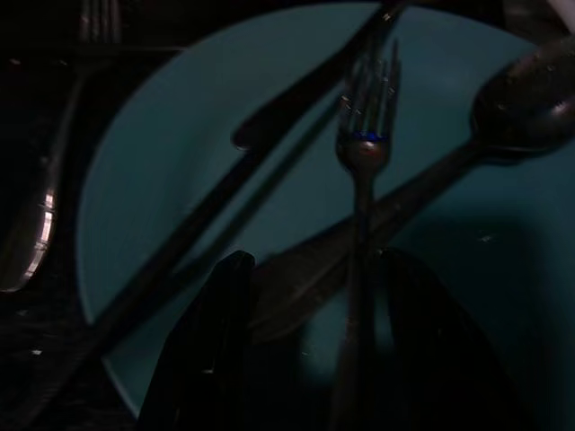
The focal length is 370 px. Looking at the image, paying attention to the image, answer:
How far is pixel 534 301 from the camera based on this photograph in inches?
4.67

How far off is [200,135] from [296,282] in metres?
0.076

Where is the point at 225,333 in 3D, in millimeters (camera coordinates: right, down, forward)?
(-13, 26, 78)

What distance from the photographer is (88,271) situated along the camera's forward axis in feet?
0.373

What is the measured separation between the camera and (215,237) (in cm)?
13.4

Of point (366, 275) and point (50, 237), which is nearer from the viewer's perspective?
point (366, 275)

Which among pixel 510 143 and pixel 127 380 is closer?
pixel 127 380

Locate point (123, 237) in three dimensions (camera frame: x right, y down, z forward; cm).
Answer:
(-5.5, 0.8, 12.2)

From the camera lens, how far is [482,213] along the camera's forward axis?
137 millimetres

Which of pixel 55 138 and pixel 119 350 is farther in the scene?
pixel 55 138

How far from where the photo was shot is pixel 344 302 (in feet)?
0.373

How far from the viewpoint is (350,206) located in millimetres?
141

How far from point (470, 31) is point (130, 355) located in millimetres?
187

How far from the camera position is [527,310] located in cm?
11.7

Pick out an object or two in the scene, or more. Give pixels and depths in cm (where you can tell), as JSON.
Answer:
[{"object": "knife", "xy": [269, 127]}, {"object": "fork", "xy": [364, 134], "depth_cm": 14.7}]

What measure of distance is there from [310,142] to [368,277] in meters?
0.066

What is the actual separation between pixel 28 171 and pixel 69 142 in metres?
0.021

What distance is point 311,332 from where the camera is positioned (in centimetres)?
11.0
